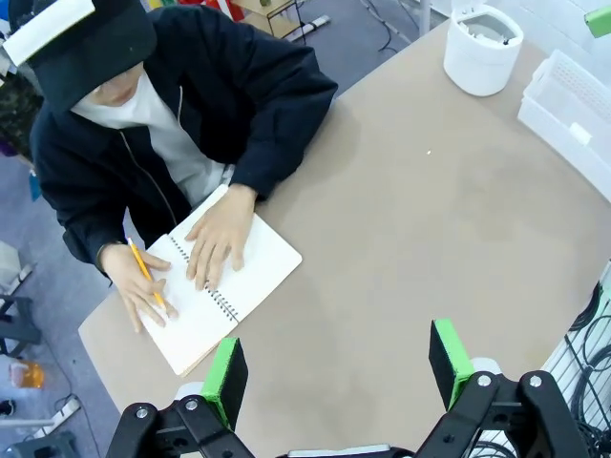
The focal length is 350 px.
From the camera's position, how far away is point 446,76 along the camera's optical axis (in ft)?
2.033

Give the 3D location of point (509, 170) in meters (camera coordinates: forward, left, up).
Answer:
(0.534, -0.362, 0.113)

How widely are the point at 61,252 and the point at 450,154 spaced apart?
82.39 inches

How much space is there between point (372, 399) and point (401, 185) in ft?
1.123

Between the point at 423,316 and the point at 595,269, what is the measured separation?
0.337m

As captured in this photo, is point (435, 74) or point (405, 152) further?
point (435, 74)

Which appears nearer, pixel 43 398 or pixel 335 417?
pixel 335 417

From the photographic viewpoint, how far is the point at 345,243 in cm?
54.2

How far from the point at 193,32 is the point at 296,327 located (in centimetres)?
50.4

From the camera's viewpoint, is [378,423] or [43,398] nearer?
[378,423]

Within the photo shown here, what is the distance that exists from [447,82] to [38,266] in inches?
91.50

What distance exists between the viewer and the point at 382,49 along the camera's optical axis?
1817 millimetres

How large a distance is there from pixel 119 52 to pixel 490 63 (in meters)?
0.580

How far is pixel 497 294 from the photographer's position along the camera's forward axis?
474mm

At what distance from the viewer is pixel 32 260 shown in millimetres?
1755

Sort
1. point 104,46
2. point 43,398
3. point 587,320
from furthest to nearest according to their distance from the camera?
point 43,398
point 587,320
point 104,46

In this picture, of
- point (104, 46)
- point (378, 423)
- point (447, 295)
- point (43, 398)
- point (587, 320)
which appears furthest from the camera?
point (43, 398)

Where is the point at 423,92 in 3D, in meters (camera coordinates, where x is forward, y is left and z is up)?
(0.614, -0.232, 0.279)

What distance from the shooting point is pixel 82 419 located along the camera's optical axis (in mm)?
1363

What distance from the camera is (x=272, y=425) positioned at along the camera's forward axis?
1.529 ft

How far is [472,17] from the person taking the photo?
0.523m

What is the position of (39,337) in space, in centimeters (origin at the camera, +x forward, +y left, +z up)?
(153.7, 155.8, -60.6)

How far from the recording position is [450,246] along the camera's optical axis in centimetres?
51.2
